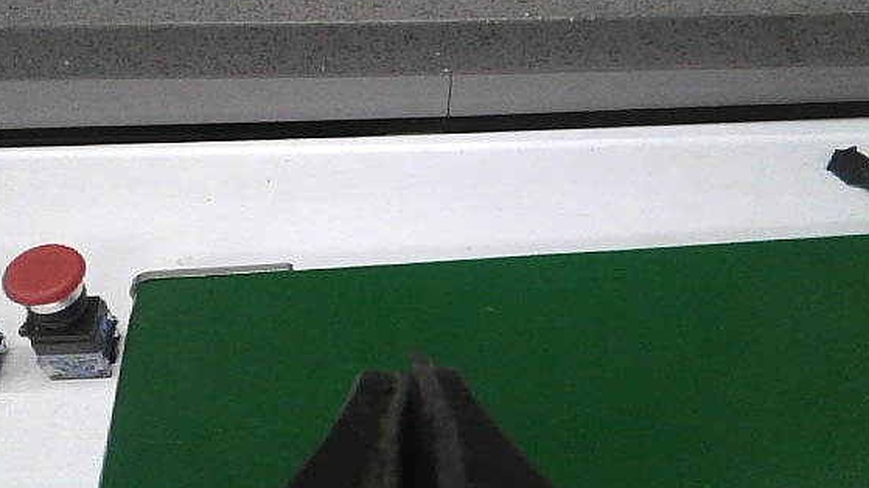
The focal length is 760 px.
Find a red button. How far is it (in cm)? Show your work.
Pixel: (45, 272)
Endpoints: (5, 275), (83, 275)
Apparent span = 83 − 5 = 78 px
True span ≈ 3.6 cm
Depth = focal length × true span / apparent span = 760 × 3.6 / 78 = 35.1 cm
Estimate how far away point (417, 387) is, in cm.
11.3
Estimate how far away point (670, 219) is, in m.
0.511
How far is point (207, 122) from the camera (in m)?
0.558
